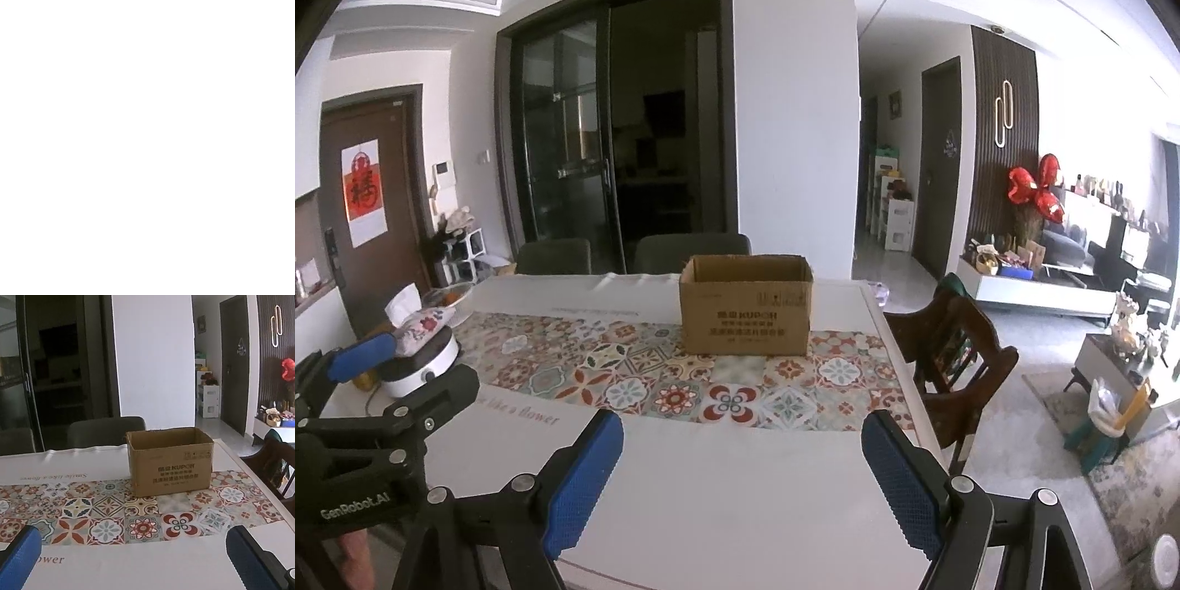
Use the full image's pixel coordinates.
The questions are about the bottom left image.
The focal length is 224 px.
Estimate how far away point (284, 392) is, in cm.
233.5
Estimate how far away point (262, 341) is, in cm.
206.9
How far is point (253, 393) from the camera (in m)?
2.506
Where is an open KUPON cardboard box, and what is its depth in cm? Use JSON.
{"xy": [170, 467], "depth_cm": 59.9}
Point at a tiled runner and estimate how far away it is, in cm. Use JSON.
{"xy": [100, 510], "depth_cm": 60.0}
